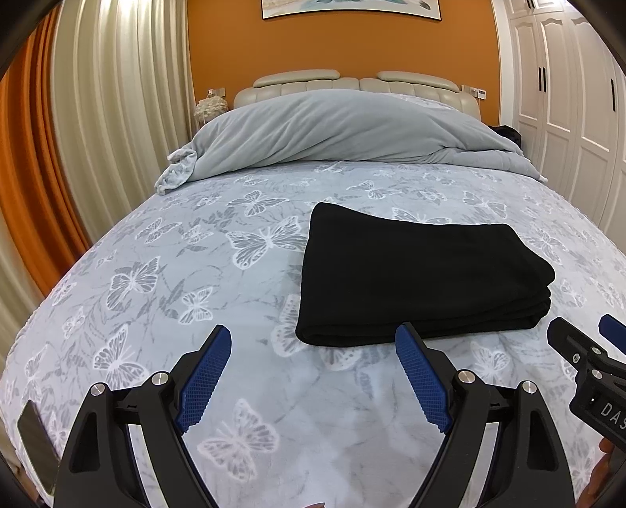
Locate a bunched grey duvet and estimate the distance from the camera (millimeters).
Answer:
(344, 133), 743 millimeters

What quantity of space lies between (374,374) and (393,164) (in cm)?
76.5

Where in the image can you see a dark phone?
[35,445]

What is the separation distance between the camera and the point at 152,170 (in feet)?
4.60

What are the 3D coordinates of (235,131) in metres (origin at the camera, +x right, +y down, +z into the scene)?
(-0.271, -0.435, 0.758)

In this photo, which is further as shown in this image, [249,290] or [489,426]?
[249,290]

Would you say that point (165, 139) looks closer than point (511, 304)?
No

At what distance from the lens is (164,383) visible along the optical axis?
6.4cm

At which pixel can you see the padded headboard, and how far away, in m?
(351, 83), 1.410 m

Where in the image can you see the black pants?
[423,278]

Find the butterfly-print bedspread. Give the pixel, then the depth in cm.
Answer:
[193, 274], 35.6 cm

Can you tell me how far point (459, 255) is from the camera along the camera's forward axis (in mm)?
273

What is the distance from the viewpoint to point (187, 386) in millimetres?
67

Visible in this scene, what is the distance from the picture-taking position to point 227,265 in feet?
1.22

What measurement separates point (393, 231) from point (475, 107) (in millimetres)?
1806

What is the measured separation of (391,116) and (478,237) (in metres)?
0.62

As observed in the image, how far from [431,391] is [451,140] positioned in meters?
1.01

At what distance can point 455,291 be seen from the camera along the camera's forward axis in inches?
8.92

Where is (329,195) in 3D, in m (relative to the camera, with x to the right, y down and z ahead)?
(0.040, -0.138, 0.572)

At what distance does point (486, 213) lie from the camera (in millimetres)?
470

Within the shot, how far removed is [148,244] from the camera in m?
0.46

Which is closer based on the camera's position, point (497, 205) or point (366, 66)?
point (497, 205)
